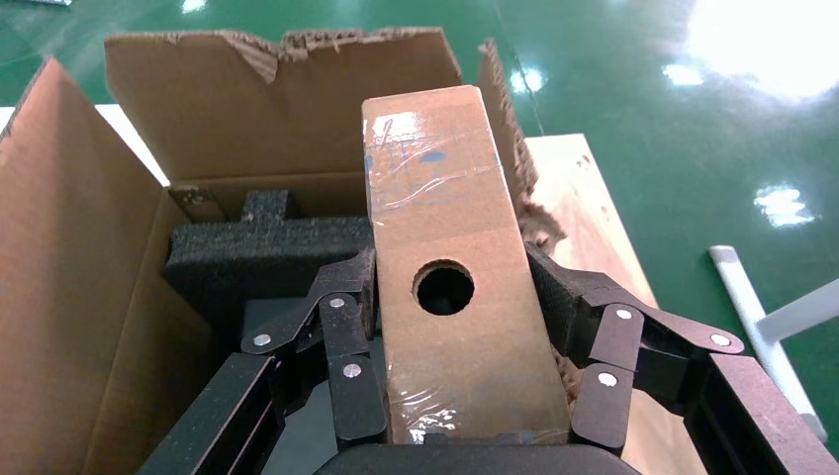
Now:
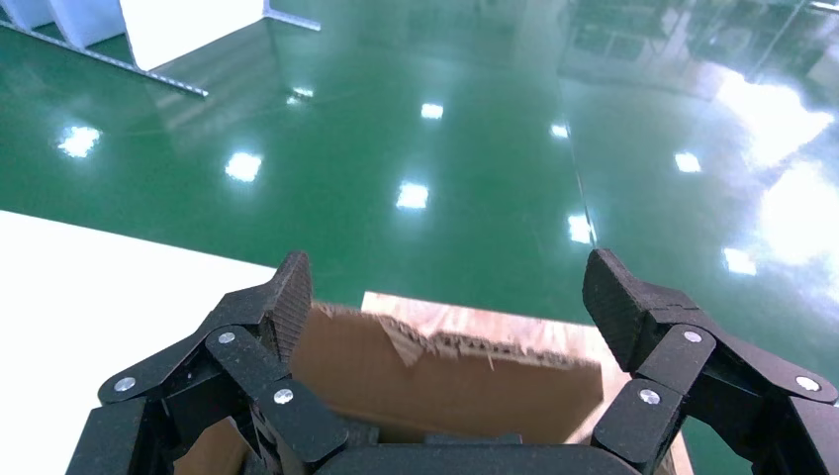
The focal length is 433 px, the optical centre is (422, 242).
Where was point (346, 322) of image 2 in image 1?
[193, 45]
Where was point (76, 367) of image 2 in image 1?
out of view
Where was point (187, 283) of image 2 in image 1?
hidden
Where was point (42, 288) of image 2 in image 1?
out of view
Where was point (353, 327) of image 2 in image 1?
[202, 50]
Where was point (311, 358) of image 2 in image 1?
[184, 110]
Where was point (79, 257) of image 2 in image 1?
out of view
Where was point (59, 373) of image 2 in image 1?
out of view
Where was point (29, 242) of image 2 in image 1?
out of view
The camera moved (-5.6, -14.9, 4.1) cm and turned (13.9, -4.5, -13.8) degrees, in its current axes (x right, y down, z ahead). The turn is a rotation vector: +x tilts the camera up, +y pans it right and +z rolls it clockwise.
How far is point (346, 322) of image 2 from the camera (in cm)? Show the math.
Same point in image 1: (193, 45)
Lens distortion: small
Corrected for the turn = (193, 45) rotated by (-13.9, 4.5, 13.8) degrees = (287, 126)
Parallax in y = 126 - 322 = -196 px
Pixels from centre = 126 - 242 = -116 px
Depth = (focal length · move down - pixels from centre · move ahead) / parallax = (433 · (-14.9) - (-116) · 4.1) / (-196) = (-6451.7 - (-475.6)) / (-196) = -5976.1 / (-196) = 30.5 cm
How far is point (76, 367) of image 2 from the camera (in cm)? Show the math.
Same point in image 1: out of view, so can't triangulate
Estimated depth ≈ 40.0 cm
